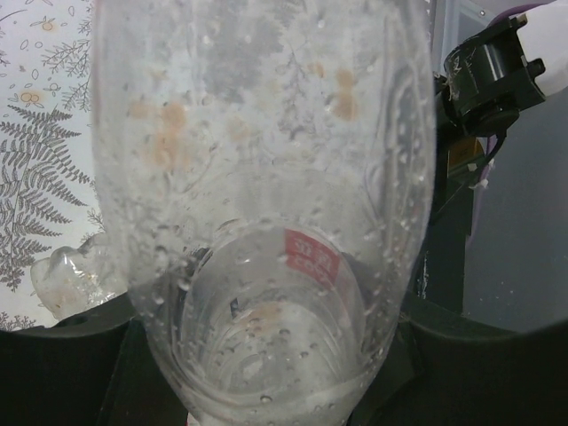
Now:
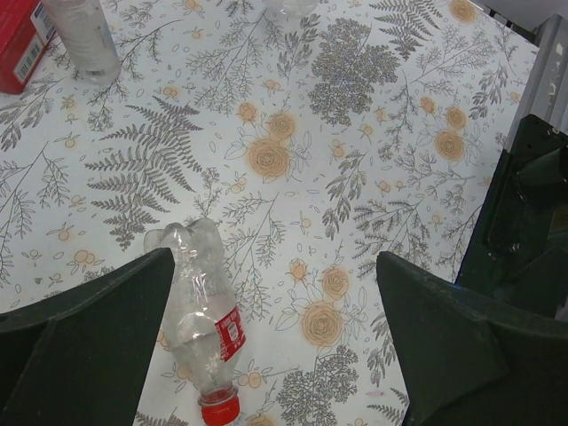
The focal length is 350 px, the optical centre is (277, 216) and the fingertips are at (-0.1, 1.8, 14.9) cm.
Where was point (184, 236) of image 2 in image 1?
[76, 260]
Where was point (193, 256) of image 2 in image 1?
[93, 278]
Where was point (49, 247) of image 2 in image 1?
out of view
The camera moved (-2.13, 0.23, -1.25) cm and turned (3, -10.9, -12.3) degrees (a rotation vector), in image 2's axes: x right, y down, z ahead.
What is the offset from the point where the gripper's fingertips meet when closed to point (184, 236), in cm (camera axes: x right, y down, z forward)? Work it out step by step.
Match in image 1: (76, 260)
Lens distortion: small
With the camera's turn undone = (76, 260) rotated by (-3, 10.9, 12.3) degrees = (150, 240)
Parallax in x = 150 - 184 = -34 px
Pixels from centre = 150 - 277 = -127 px
Depth = (focal length * move right - pixels from centre * move ahead) / parallax = (350 * (-2.13) - (-127) * (-1.25)) / (-34) = (-745.5 - 158.75) / (-34) = -904.25 / (-34) = 26.6 cm
Right of the camera = (x - centre x) * depth / focal length = (184 - 277) * 26.6 / 350 = -7.1 cm
Down from the camera = (y - centre y) * depth / focal length = (236 - 216) * 26.6 / 350 = 1.5 cm
From the fingertips = (right, down, depth) - fingertips = (-7.1, 1.5, 26.6) - (-0.1, 1.8, 14.9) = (-7.0, -0.3, 11.7) cm
Would the fingertips close on that exact spot? no
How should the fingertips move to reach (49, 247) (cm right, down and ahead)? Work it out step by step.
Match in image 1: out of view, so can't triangulate
Depth by eye ≈ 29.6 cm
Right of the camera ≈ -19.6 cm
Down from the camera ≈ 2.7 cm
From the fingertips = (right, down, depth) - fingertips = (-19.6, 2.7, 29.6) - (-0.1, 1.8, 14.9) = (-19.5, 0.9, 14.7) cm
Would the fingertips close on that exact spot? no
